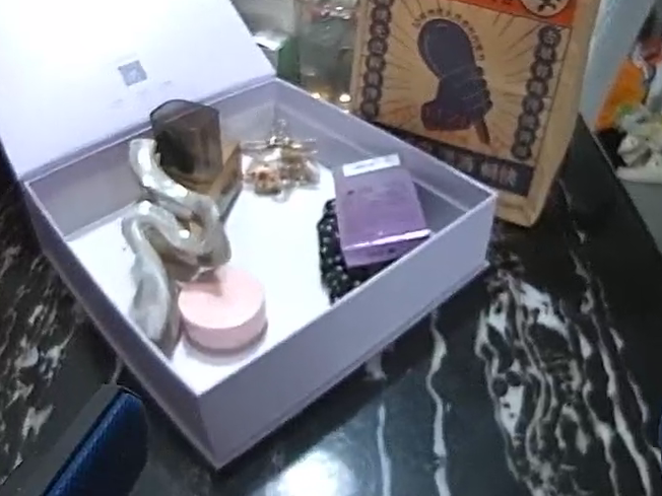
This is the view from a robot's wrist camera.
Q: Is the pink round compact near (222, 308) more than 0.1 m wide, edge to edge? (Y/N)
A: N
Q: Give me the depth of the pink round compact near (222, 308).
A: about 0.333 m
